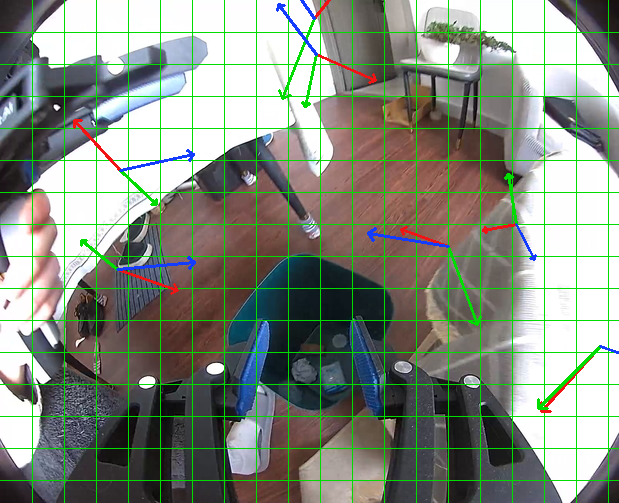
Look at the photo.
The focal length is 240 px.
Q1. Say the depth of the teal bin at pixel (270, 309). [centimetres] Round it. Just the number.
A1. 45

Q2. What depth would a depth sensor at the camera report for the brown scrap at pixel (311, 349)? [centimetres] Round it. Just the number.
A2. 59

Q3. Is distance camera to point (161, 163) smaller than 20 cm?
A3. no

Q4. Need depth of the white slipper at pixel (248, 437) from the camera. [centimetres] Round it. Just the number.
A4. 42

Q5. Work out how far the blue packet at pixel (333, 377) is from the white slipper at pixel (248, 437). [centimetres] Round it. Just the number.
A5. 25

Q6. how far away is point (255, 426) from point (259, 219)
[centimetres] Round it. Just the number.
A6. 76

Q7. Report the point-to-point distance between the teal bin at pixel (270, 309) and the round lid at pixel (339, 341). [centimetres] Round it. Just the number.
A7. 23

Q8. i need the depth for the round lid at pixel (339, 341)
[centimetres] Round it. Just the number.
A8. 58

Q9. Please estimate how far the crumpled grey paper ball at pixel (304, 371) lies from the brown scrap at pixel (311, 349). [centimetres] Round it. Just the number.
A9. 7

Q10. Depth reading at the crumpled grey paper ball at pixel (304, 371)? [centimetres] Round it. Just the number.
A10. 53

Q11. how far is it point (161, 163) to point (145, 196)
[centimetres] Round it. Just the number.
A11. 7

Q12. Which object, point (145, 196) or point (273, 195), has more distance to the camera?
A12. point (273, 195)

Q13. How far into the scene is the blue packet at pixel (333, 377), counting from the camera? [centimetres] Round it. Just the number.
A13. 52

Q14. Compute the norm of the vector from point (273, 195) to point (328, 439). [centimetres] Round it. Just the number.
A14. 94

